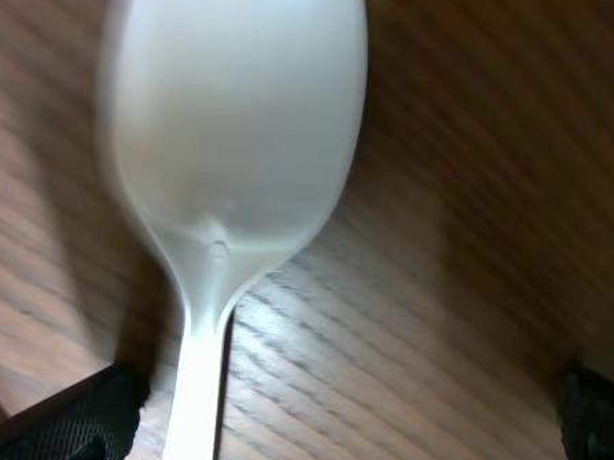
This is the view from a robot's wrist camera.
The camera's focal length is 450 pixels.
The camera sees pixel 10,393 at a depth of 10cm.
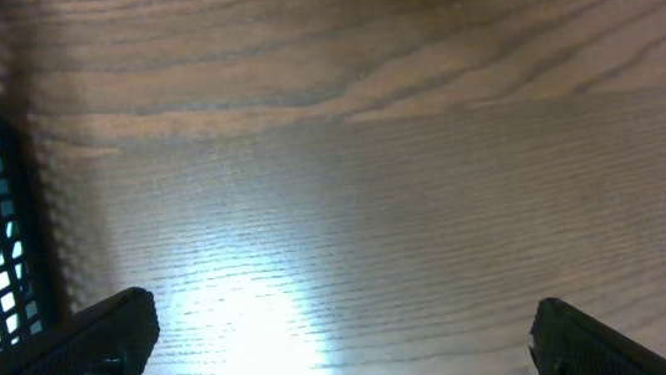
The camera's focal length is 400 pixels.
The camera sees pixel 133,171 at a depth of 25cm.
